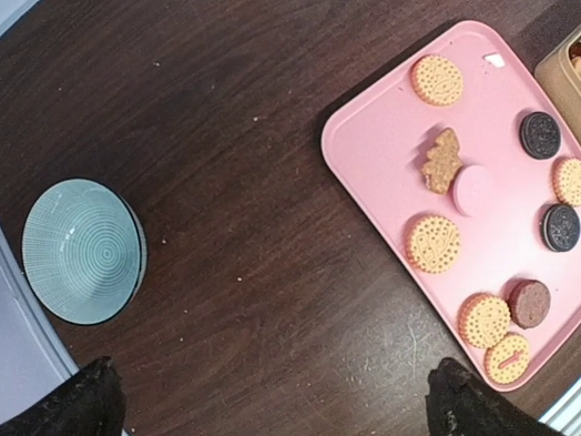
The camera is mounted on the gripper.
<question>Which way should the teal bowl at <82, 235> be pushed to move it toward the middle of the photo, left or right?</question>
<answer>Right</answer>
<question>Which side edge of the image is the teal bowl at <82, 235> close to, left or right?</question>
<answer>Left</answer>
